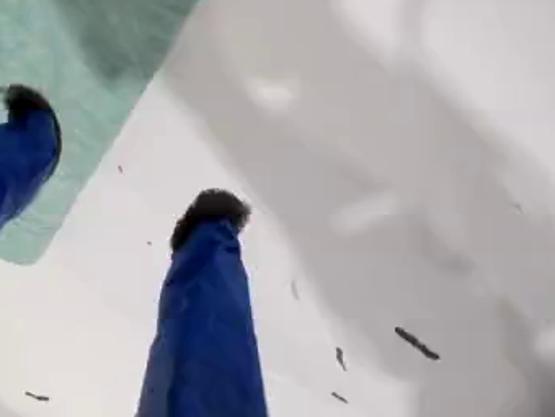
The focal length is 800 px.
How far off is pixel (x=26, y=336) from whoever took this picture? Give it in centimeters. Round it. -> I'd estimate 29 cm.
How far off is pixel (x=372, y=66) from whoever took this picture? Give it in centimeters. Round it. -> I'd estimate 20 cm.
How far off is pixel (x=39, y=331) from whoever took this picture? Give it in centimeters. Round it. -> I'd estimate 28 cm.
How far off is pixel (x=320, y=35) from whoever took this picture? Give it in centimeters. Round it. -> I'd estimate 20 cm.
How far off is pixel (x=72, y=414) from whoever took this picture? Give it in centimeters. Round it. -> I'd estimate 30 cm.
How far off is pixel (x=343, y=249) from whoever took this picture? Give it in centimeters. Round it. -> I'd estimate 23 cm.
